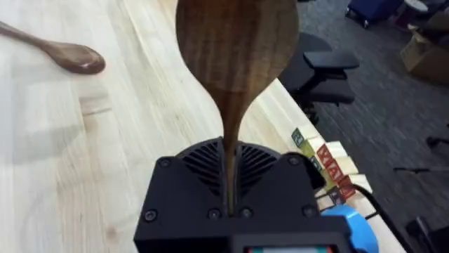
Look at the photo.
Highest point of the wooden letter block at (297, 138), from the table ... 21 millimeters.
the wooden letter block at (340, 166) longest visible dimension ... 41 millimeters.
